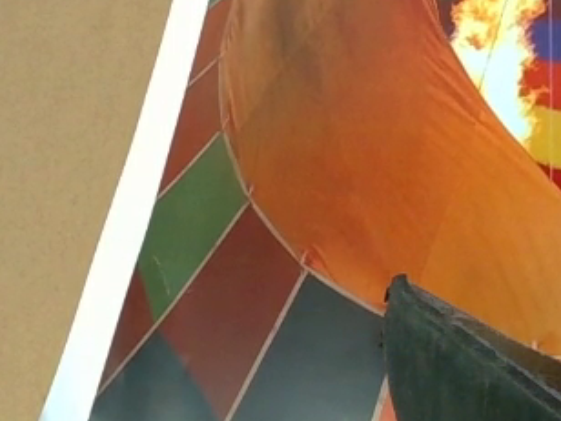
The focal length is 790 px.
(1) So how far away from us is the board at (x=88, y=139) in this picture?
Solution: 28.9 centimeters.
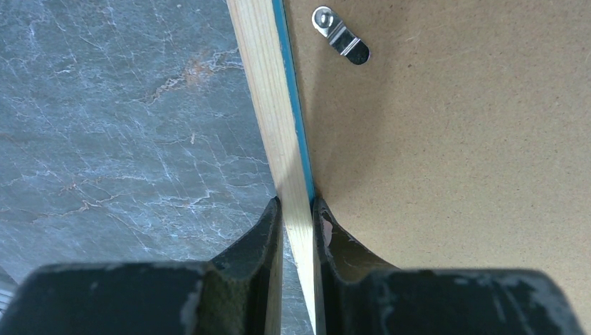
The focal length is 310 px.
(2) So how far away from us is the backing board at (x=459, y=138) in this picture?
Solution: 12.1 centimeters.
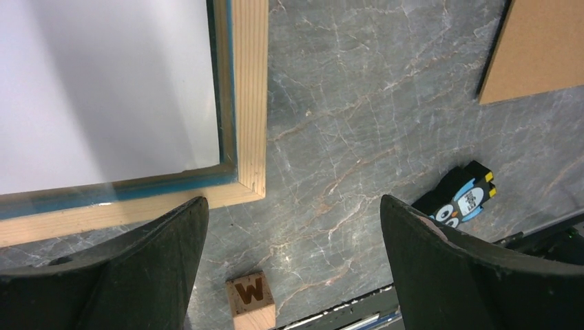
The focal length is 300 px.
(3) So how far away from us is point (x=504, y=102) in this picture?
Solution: 23.1 centimeters.
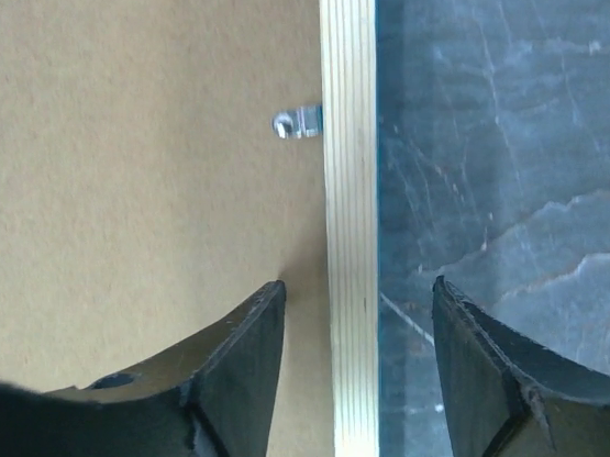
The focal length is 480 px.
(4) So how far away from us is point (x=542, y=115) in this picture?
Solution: 14.1 centimeters.
